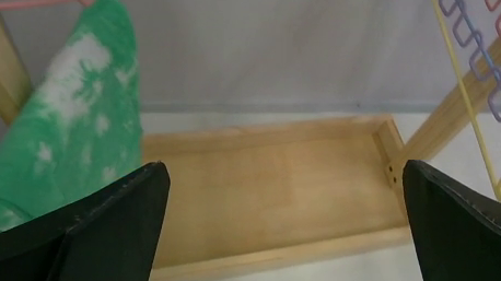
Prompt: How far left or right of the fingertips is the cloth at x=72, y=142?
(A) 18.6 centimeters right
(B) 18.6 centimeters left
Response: B

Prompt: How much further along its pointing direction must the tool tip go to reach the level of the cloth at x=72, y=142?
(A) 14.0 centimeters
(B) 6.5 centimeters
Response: A

